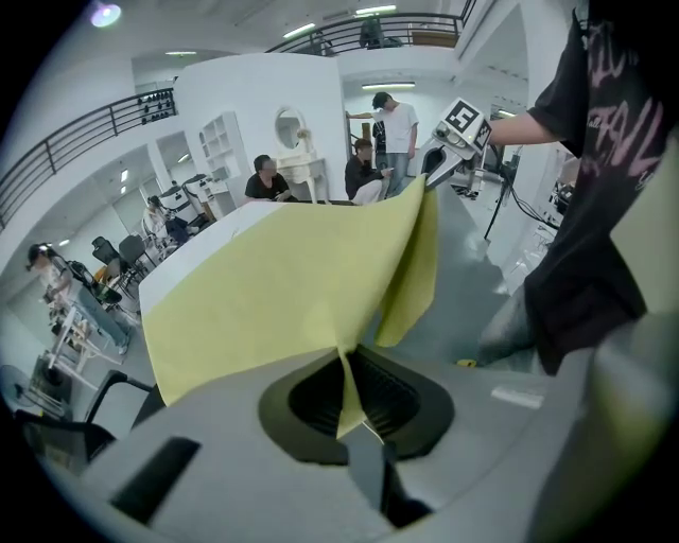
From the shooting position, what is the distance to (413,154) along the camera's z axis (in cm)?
181.4

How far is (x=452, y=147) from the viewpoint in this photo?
0.224 metres

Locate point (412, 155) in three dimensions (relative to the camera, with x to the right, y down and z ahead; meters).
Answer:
(0.891, -1.556, 1.825)

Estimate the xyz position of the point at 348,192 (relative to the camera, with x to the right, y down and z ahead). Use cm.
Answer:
(2.9, -115.7, 226.9)

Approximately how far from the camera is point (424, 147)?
0.272 m

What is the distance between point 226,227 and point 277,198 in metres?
1.537

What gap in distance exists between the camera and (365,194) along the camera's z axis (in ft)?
7.121

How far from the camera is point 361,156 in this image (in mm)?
1905

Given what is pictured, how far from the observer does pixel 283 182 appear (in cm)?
200.4

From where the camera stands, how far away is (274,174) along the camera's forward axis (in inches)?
69.02

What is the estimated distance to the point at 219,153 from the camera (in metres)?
2.349

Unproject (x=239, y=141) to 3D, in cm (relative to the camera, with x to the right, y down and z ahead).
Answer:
(-205.9, -246.0, 224.7)

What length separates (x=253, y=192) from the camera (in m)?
1.713
